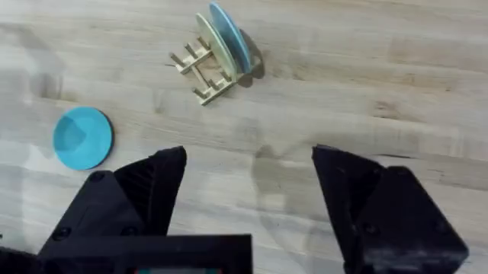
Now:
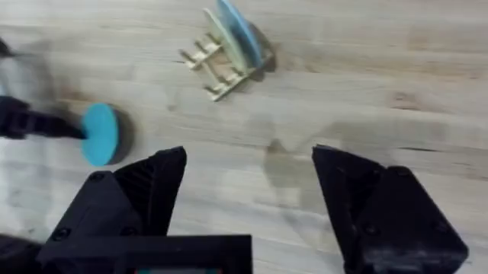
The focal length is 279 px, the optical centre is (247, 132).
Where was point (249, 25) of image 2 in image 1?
[240, 32]
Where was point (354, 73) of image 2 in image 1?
[338, 82]
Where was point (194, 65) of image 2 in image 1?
[183, 68]
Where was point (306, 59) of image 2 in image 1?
[293, 67]
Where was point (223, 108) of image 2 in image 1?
[210, 112]
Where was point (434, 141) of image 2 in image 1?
[412, 149]
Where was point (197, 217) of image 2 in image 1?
[180, 221]
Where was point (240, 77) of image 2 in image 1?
[229, 82]
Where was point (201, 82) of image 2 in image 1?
[190, 86]
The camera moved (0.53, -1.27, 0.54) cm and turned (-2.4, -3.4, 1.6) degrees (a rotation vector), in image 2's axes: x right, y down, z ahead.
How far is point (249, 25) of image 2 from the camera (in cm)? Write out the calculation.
Same point in image 1: (240, 32)
Lens distortion: small
Corrected for the turn = (240, 32) rotated by (2.4, 3.4, -1.6) degrees = (254, 19)
Shift in y = 19 − 25 = -6 px, too small to triangulate
Depth ≈ 47.6 cm
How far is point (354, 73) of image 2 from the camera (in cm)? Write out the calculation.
Same point in image 1: (338, 82)
Lens distortion: small
Corrected for the turn = (338, 82) rotated by (2.4, 3.4, -1.6) degrees = (356, 66)
Shift in y = 66 − 73 = -7 px, too small to triangulate
Depth ≈ 44.0 cm
